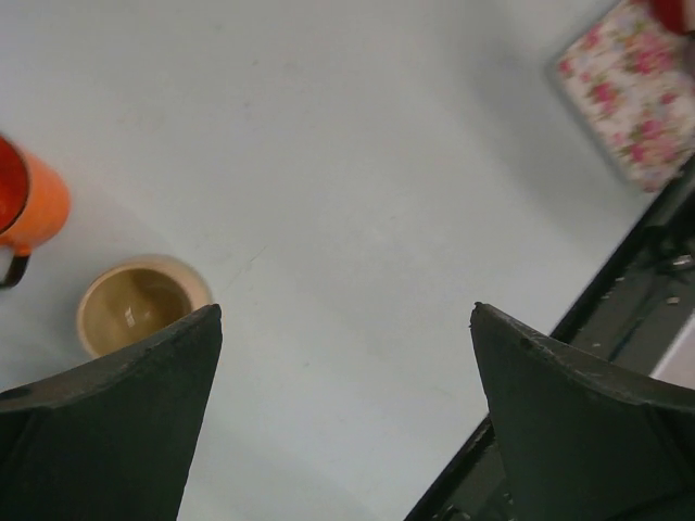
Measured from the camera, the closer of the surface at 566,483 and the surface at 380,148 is the surface at 566,483.
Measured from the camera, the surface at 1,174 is 371 mm away.
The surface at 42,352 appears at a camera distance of 377 mm.
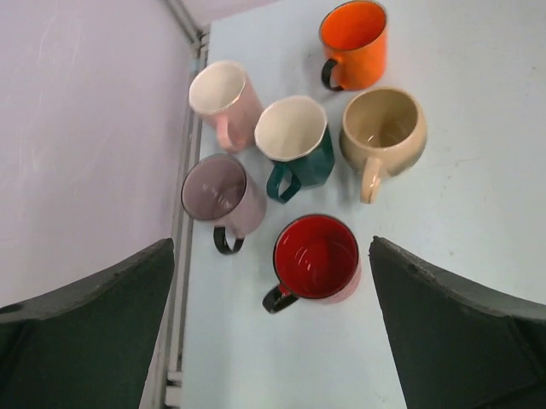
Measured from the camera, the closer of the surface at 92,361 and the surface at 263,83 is the surface at 92,361.
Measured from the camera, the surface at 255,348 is 403 mm away.
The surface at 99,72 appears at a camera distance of 446 mm.
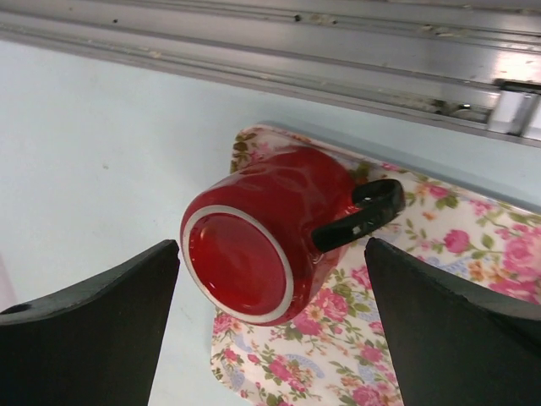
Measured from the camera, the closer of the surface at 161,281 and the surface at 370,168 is the surface at 161,281.
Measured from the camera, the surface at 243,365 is 350 mm away.
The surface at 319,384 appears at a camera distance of 304 mm.
